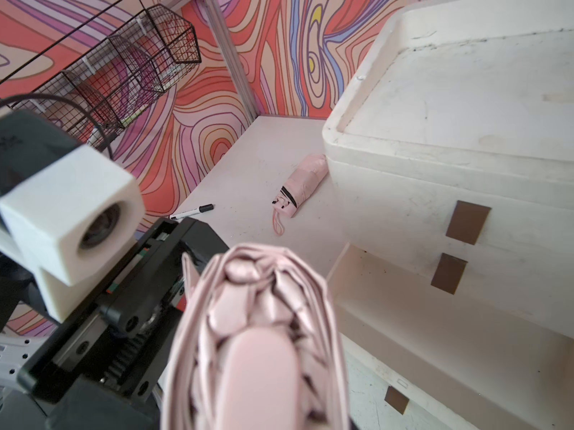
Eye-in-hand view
which is deeper the surface at (14, 354) or the surface at (481, 186) -> The surface at (14, 354) sits farther back.
Given the surface at (471, 177) and the surface at (402, 57), return the one closer to the camera. -> That would be the surface at (471, 177).
What's nearer the camera in this picture, the surface at (17, 230) or the surface at (192, 157)? -> Should be the surface at (17, 230).
Compute the depth of the surface at (25, 190) in camera coordinates. (Unit: cm) -> 5.8 cm, roughly.
Estimate how far the surface at (17, 230) lies from the surface at (25, 190) in the physical scene. (Unit: cm) -> I'd say 1.1 cm.
